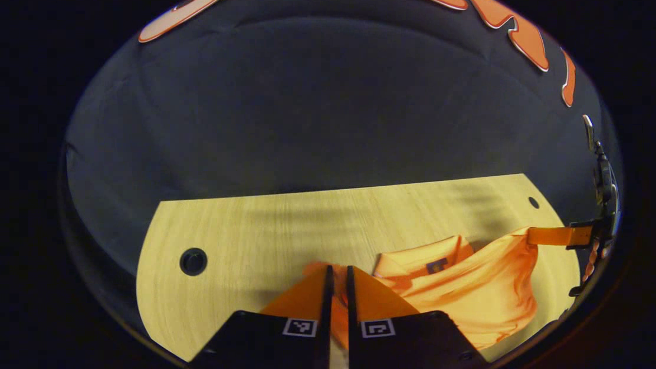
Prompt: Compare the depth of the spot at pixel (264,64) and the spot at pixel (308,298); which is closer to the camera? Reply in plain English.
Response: In the depth comparison of the spot at pixel (264,64) and the spot at pixel (308,298), the closer one is the spot at pixel (308,298).

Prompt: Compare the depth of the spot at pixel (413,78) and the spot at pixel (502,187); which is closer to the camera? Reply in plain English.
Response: In the depth comparison of the spot at pixel (413,78) and the spot at pixel (502,187), the closer one is the spot at pixel (413,78).

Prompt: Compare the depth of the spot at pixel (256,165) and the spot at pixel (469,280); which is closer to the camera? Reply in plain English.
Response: In the depth comparison of the spot at pixel (256,165) and the spot at pixel (469,280), the closer one is the spot at pixel (469,280).

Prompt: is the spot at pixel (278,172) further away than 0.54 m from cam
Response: No

